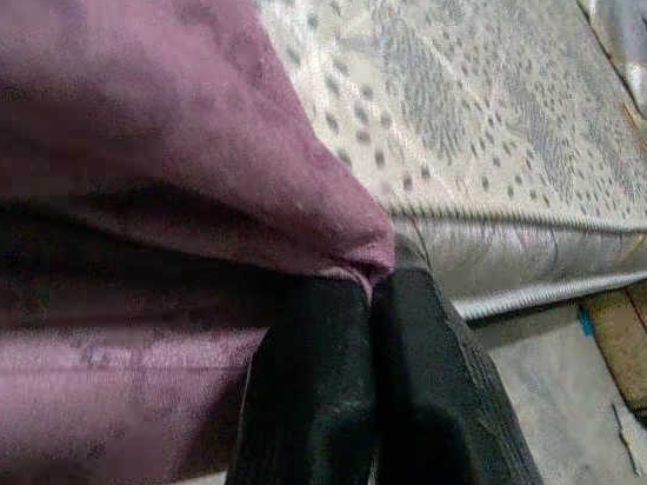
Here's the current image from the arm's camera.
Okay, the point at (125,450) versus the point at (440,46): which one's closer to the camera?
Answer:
The point at (125,450)
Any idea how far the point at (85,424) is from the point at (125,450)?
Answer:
0.7 cm
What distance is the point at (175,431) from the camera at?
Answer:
7.4 cm
